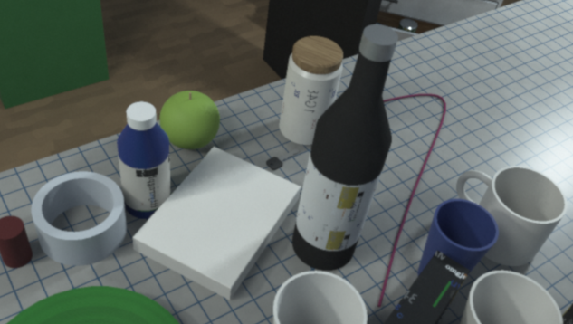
Depth-wise, the jar at (310, 86) exceeds the bottle at (346, 159) by one hundred ninety millimetres.
The distance between the lens and the mug at (526, 202) is seven hundred eighty-two millimetres.
The segment joining the bottle at (346, 159) and the jar at (310, 86) has a length of two hundred thirteen millimetres.
Of the surface at (308, 213) and the surface at (253, 157), the camera is closer to the surface at (308, 213).
Between the surface at (383, 191) and the surface at (218, 277), the object deeper in the scene is the surface at (383, 191).
In this image, the depth of the surface at (79, 207) is roughly seven hundred thirty-five millimetres.
The surface at (531, 183) lies at roughly seven hundred sixty-two millimetres from the camera.
